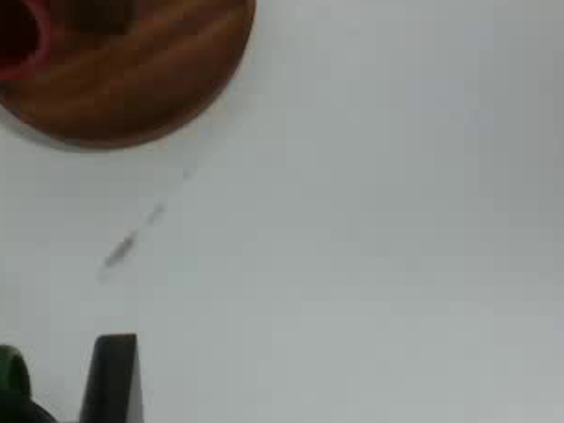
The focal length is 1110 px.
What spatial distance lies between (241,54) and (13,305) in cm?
16.5

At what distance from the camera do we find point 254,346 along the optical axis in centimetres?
51.8

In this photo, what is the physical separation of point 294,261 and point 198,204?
0.055 m

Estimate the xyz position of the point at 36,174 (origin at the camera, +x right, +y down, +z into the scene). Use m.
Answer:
(-0.122, -0.018, 0.549)

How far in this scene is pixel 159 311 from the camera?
0.523 metres

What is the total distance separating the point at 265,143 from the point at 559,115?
14.4 centimetres

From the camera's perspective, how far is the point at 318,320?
523mm

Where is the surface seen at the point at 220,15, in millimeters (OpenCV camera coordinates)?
(-31, -98, 559)

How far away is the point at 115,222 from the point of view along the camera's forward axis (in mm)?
539

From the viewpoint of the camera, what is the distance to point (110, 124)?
54.5 centimetres

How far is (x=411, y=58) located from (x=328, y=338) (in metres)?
0.153

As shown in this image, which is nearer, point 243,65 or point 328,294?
point 328,294

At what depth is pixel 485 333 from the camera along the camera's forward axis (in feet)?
1.711

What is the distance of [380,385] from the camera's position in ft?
1.680

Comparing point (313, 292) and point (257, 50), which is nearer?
point (313, 292)

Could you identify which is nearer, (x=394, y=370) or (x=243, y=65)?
(x=394, y=370)

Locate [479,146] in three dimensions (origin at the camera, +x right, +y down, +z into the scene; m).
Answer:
(0.096, -0.032, 0.555)

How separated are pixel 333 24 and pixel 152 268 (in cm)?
15.9

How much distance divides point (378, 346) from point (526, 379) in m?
0.067

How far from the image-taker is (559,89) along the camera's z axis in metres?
0.567

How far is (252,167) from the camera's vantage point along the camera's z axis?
21.66 inches
